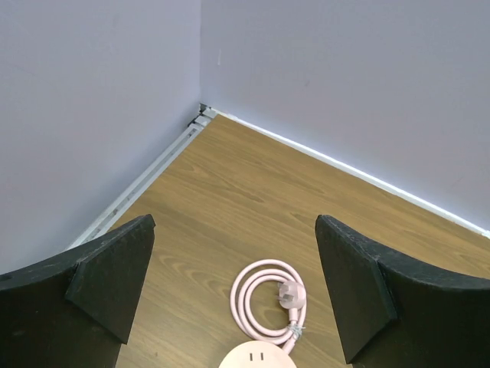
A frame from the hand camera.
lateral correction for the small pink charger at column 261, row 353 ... right
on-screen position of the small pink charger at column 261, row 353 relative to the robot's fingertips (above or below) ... below
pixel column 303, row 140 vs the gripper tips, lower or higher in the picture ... higher
